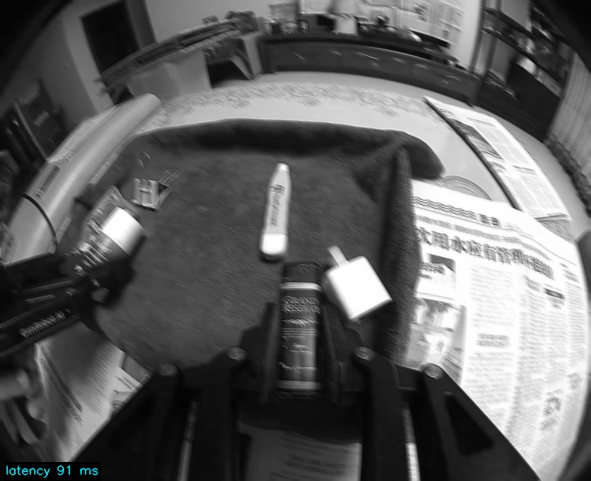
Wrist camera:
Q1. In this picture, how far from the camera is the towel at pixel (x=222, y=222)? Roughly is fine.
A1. 17 centimetres

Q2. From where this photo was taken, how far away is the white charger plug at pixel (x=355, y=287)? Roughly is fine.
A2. 11 centimetres

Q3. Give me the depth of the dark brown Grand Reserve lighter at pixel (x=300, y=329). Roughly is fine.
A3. 11 centimetres

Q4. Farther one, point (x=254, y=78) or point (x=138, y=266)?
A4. point (x=254, y=78)

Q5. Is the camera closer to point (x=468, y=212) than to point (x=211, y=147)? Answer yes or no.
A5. yes

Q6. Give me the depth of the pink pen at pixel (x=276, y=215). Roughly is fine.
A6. 15 centimetres

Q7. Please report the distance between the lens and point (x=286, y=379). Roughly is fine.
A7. 9 centimetres

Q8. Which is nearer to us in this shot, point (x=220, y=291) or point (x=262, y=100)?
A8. point (x=220, y=291)

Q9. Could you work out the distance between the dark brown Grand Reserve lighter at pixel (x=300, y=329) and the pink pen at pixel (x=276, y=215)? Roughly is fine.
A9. 8 centimetres

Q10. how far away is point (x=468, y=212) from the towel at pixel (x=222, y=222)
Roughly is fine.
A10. 21 centimetres

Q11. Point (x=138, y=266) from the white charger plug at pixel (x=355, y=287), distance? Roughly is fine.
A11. 17 centimetres

